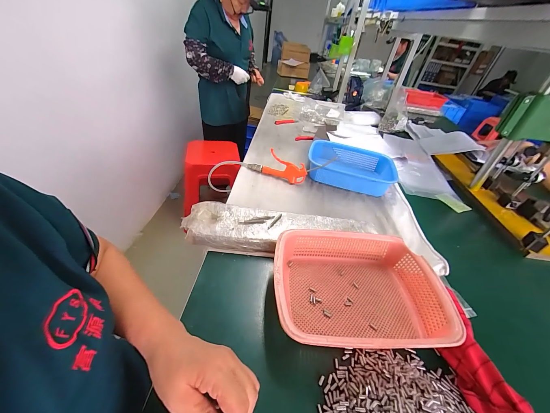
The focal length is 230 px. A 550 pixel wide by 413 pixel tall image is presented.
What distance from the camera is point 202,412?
8.82 inches

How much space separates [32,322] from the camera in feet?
0.570

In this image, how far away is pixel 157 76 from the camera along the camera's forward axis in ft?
4.353

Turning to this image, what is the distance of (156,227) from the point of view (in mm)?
1664

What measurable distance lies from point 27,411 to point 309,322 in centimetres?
34.6

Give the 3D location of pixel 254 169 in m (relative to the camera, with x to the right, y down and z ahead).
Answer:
(-0.069, -0.122, 0.764)

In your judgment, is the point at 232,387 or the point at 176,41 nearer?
the point at 232,387

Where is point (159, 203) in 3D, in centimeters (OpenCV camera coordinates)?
(-79.4, -2.4, 159.3)

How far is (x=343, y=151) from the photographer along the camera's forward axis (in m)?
0.850

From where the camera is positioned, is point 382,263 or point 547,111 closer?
point 382,263

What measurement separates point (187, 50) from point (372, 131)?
3.209 feet

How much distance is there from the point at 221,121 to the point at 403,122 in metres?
1.029

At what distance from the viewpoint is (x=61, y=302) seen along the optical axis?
0.200 metres

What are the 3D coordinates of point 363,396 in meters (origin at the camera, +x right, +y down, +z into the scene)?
(0.123, 0.264, 0.321)

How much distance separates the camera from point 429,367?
37.7 centimetres

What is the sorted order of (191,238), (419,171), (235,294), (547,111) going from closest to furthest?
(235,294) < (191,238) < (547,111) < (419,171)

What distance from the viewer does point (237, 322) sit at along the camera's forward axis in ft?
1.274

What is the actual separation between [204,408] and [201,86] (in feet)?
4.599

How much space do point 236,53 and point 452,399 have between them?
1.459 metres

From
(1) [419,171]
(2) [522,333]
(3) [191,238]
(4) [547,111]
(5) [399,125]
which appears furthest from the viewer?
(5) [399,125]

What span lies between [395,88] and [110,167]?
1.749 metres

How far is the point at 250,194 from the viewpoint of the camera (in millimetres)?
676

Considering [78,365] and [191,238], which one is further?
[191,238]
